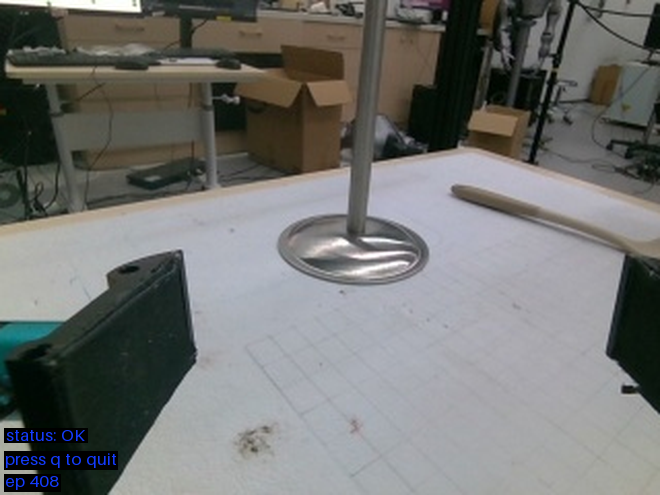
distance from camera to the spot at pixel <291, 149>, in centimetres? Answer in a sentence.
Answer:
It's roughly 226.7 centimetres from the lens.
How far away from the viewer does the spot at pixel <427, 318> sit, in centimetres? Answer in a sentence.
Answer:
Its depth is about 34.3 centimetres.
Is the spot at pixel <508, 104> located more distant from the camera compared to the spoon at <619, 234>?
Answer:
Yes
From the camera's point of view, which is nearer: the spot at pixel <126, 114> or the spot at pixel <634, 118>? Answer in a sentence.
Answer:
The nearer one is the spot at pixel <126, 114>.
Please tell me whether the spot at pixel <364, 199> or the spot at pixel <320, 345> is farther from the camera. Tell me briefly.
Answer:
Farther: the spot at pixel <364, 199>
